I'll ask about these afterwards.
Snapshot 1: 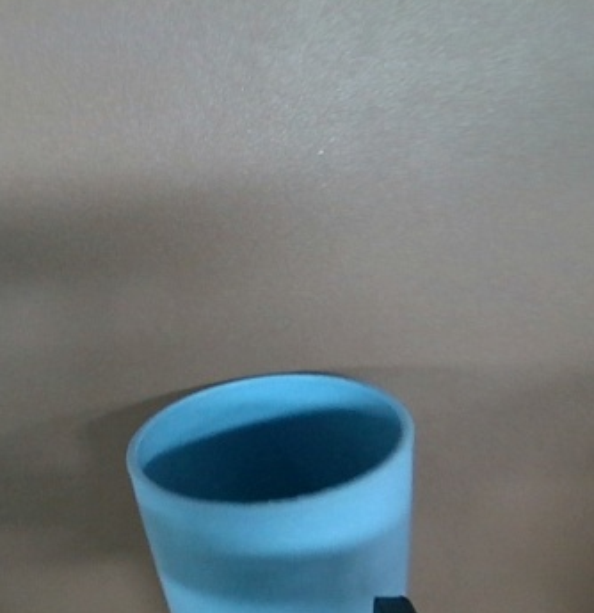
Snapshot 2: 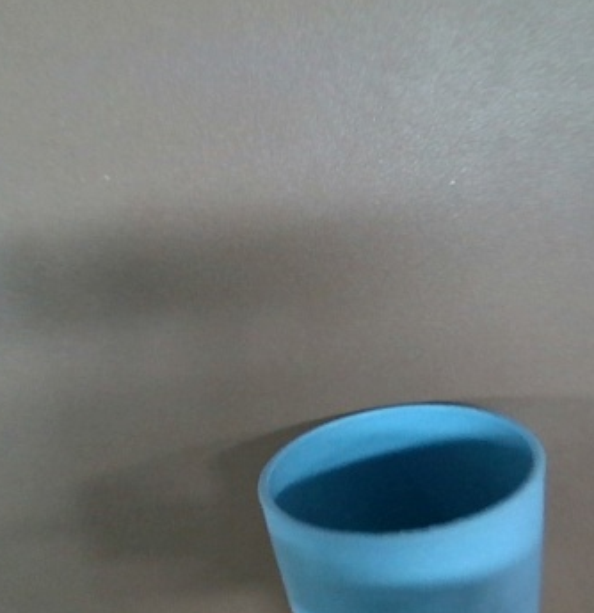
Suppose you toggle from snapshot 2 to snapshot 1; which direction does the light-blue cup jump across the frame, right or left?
left
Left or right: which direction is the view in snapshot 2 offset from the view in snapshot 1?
left
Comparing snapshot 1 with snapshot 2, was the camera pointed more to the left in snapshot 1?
no
